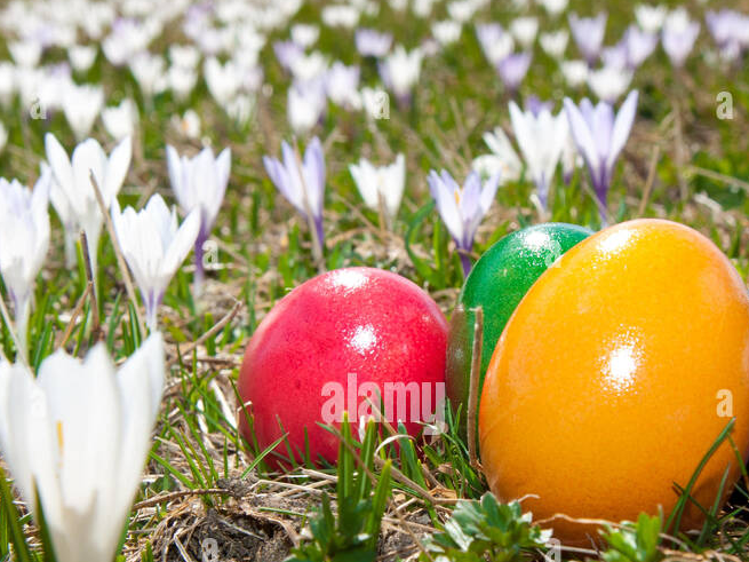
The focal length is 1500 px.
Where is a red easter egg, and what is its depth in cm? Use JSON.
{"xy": [342, 364], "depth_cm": 29.4}
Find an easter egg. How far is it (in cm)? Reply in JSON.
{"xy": [622, 382], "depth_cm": 26.1}
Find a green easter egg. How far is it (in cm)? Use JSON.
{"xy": [500, 298], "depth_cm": 30.8}
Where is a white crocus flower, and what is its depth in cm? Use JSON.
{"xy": [79, 476], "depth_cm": 19.7}
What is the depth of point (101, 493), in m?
0.199
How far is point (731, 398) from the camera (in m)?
0.261
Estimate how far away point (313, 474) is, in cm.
29.3
